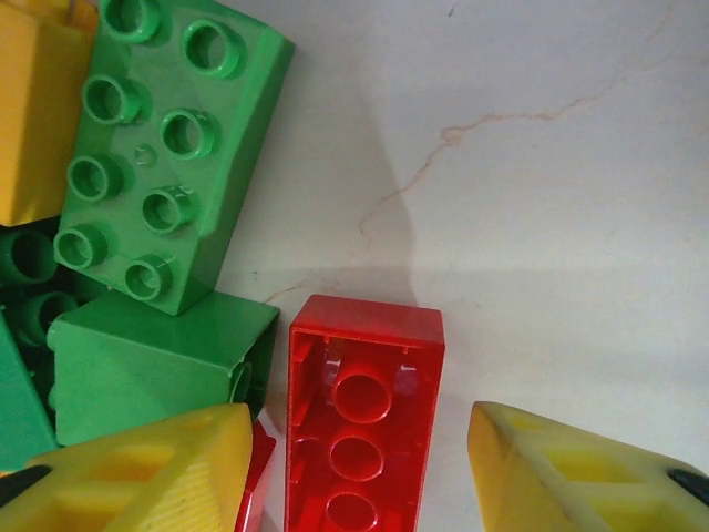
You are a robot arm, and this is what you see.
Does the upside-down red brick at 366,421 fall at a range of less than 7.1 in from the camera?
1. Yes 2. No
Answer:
1
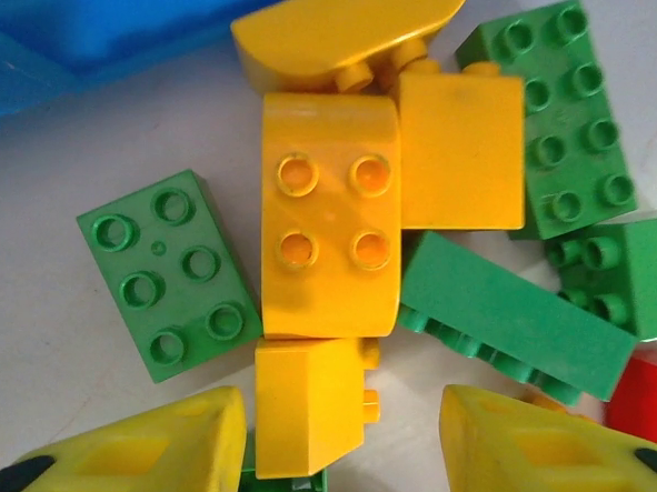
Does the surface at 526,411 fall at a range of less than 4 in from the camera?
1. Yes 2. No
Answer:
1
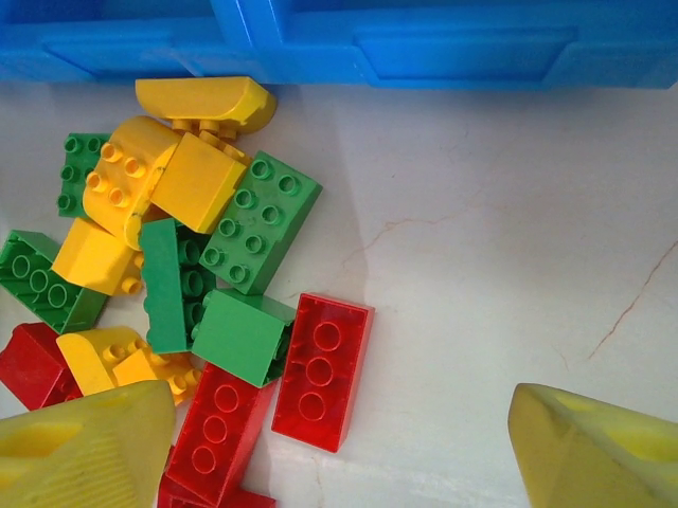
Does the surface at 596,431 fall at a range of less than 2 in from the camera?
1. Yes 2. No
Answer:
2
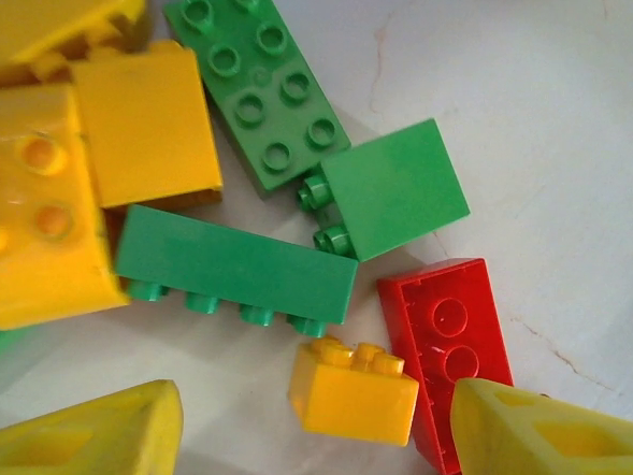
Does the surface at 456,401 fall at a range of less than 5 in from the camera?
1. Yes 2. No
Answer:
1
